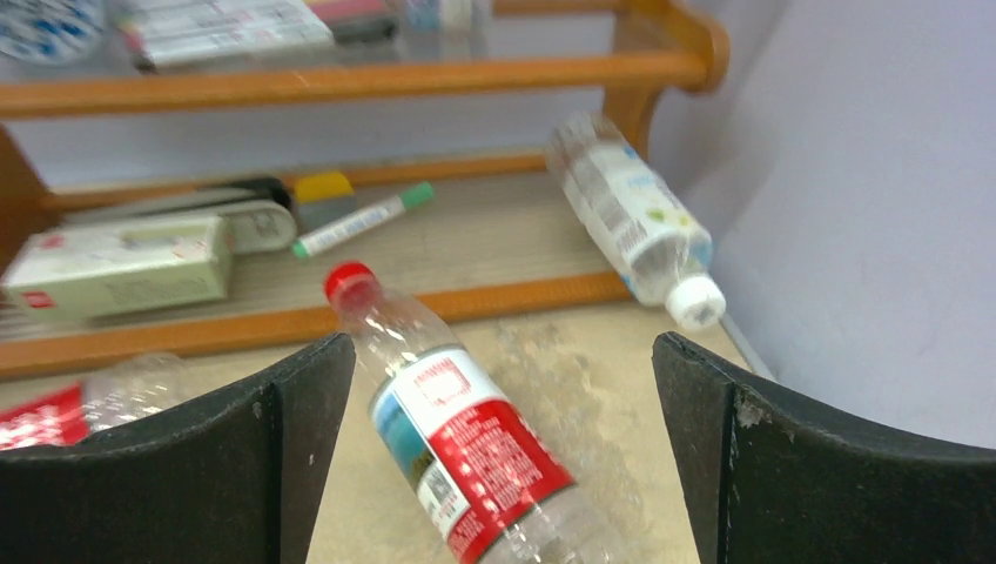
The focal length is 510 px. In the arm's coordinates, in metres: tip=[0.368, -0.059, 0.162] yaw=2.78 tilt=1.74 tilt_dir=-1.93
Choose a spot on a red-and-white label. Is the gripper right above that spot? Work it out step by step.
Red-and-white label: at (482, 470)
Spot straight below the gripper: (503, 485)
Error right in the picture ≈ -0.009 m
Error up in the picture ≈ 0.006 m
Picture right, in the arm's axes = (cos(yaw), sin(yaw)) = (cos(2.78), sin(2.78)) = (-0.935, 0.354)
Picture up, in the arm's axes = (-sin(yaw), cos(yaw)) = (-0.354, -0.935)
Move = error right × picture right + error up × picture up = -0.009 × (-0.935, 0.354) + 0.006 × (-0.354, -0.935) = (0.006, -0.009) m
Goal = tip + move = (0.368, -0.059) + (0.006, -0.009) = (0.374, -0.068) m
Distance to move = √(0.006² + (-0.009)²) = 0.011 m
Lined up (within 0.02 m)? 0.011 < 0.02, so yes
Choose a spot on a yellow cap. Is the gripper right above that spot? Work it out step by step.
Yellow cap: at (320, 187)
Spot straight below the gripper: (503, 485)
Error right in the picture ≈ -0.146 m
Error up in the picture ≈ 0.248 m
Picture right, in the arm's axes = (cos(yaw), sin(yaw)) = (cos(2.78), sin(2.78)) = (-0.935, 0.354)
Picture up, in the arm's axes = (-sin(yaw), cos(yaw)) = (-0.354, -0.935)
Move = error right × picture right + error up × picture up = -0.146 × (-0.935, 0.354) + 0.248 × (-0.354, -0.935) = (0.049, -0.284) m
Goal = tip + move = (0.368, -0.059) + (0.049, -0.284) = (0.417, -0.343) m
Distance to move = √(0.049² + (-0.284)²) = 0.288 m
Lined up (within 0.02 m)? 0.288 ≥ 0.02, so no
